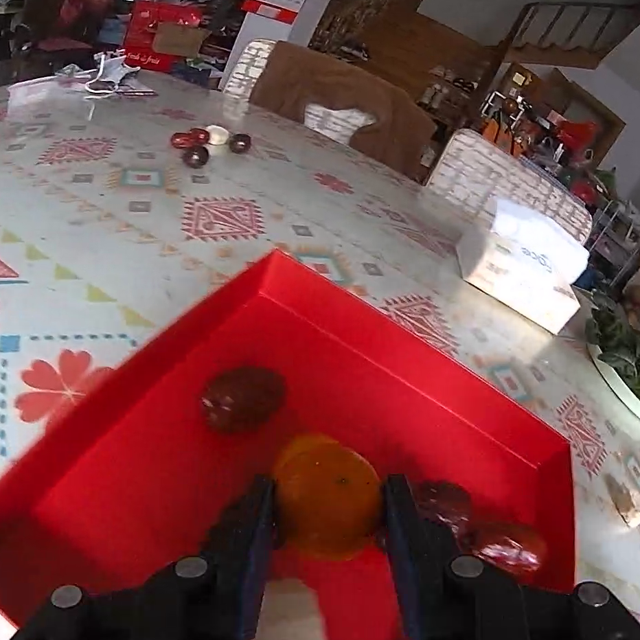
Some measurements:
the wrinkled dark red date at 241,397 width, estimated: 1.1 inches
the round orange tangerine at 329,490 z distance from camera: 4.4 inches
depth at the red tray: 5.9 inches
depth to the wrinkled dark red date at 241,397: 7.2 inches
